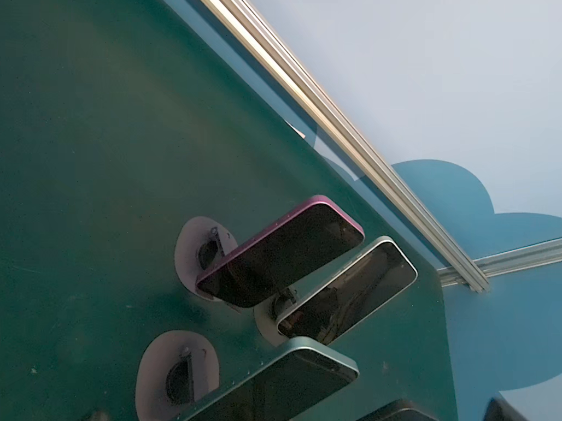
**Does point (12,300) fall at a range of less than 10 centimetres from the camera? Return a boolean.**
false

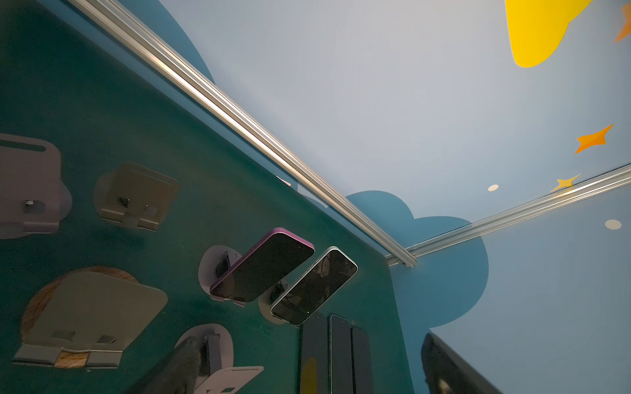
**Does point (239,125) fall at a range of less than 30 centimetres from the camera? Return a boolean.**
false

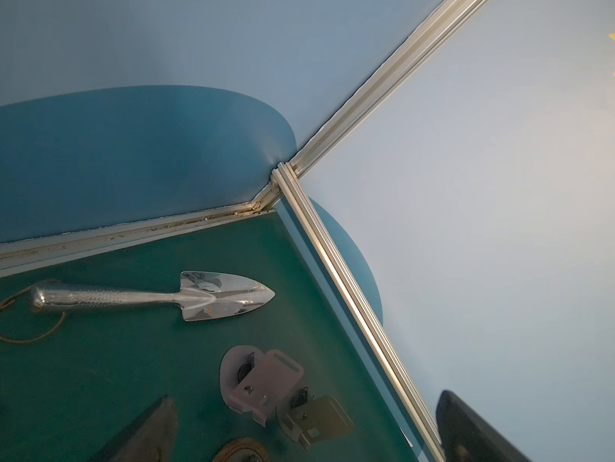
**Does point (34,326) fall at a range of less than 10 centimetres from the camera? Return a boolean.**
false

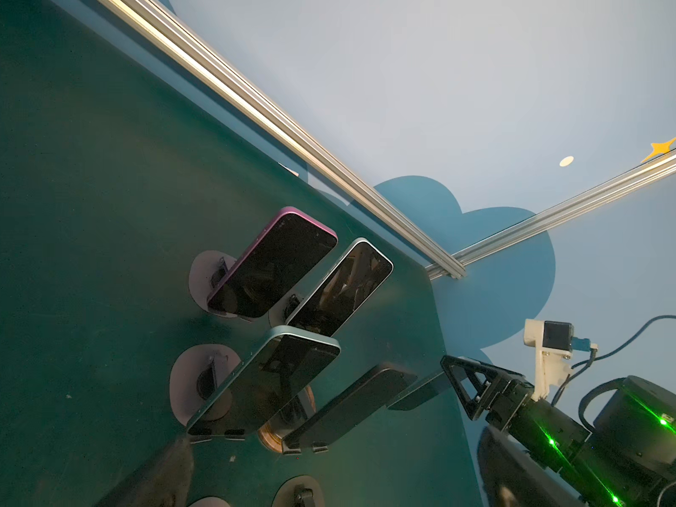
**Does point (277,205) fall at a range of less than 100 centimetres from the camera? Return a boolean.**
true

